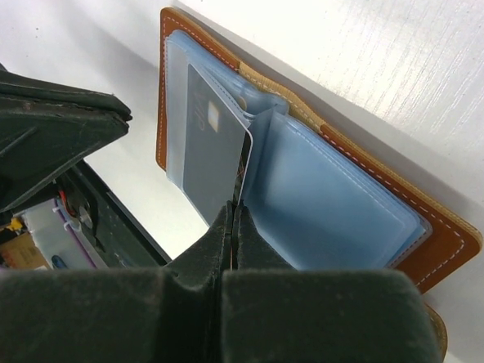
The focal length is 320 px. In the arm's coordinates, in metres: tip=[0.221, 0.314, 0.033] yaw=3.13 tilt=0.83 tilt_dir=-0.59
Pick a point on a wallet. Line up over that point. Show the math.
Wallet: pixel (240, 138)
Going straight down, the gripper lands at: (262, 197)
Gap right in the picture: about 0.010 m (as if seen from straight overhead; perspective puts the point's pixel left of the landing spot)
Gap up in the picture: about 0.040 m
Picture right, in the arm's axes = (cos(yaw), sin(yaw)) = (cos(3.13), sin(3.13)) = (-1.000, 0.012)
Picture up, in the arm's axes = (-sin(yaw), cos(yaw)) = (-0.012, -1.000)
Move = gap right * picture right + gap up * picture up = 0.010 * (-1.000, 0.012) + 0.040 * (-0.012, -1.000) = (-0.010, -0.040) m
Goal = tip + move = (0.221, 0.314) + (-0.010, -0.040) = (0.211, 0.274) m
Distance to move = sqrt((-0.010)^2 + (-0.040)^2) = 0.041 m
Lined up before the move (within 0.02 m)? 0.041 >= 0.02, so no
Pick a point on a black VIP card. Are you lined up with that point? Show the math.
Black VIP card: pixel (218, 142)
Going straight down, the gripper lands at: (262, 197)
Gap right in the picture: about -0.007 m
Gap up in the picture: about 0.033 m
Picture right, in the arm's axes = (cos(yaw), sin(yaw)) = (cos(3.13), sin(3.13)) = (-1.000, 0.012)
Picture up, in the arm's axes = (-sin(yaw), cos(yaw)) = (-0.012, -1.000)
Move = gap right * picture right + gap up * picture up = -0.007 * (-1.000, 0.012) + 0.033 * (-0.012, -1.000) = (0.007, -0.033) m
Goal = tip + move = (0.221, 0.314) + (0.007, -0.033) = (0.228, 0.281) m
Distance to move = sqrt(0.007^2 + (-0.033)^2) = 0.034 m
Lined up (within 0.02 m)? 0.034 >= 0.02, so no
